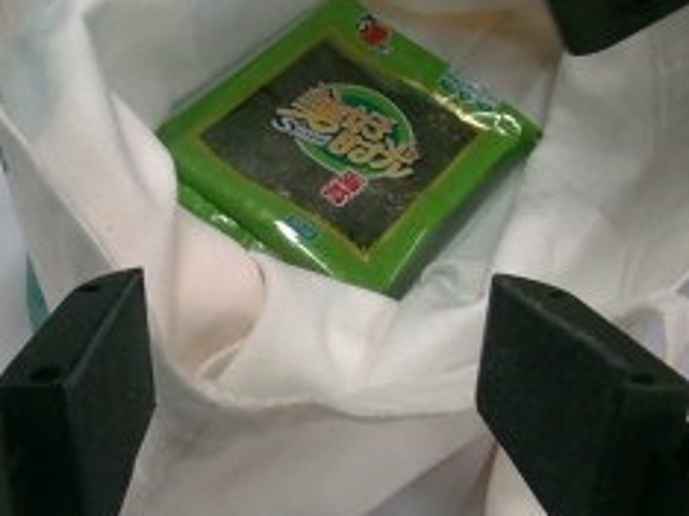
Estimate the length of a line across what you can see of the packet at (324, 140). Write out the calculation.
True size ≈ 10.6 cm
Endpoints: (231, 77), (452, 228)
Size in pixels = sqrt((452 - 231)^2 + (228 - 77)^2) = 268 px
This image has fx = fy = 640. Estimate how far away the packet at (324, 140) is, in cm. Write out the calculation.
Depth = focal length * true size / size in pixels = 640 * 10.6 / 268 = 25.3 cm
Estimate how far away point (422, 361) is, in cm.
17.9
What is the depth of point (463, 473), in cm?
21.6
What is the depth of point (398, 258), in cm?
22.5
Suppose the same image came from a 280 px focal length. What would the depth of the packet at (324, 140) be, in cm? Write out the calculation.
Depth = focal length * true size / size in pixels = 280 * 10.6 / 268 = 11.1 cm
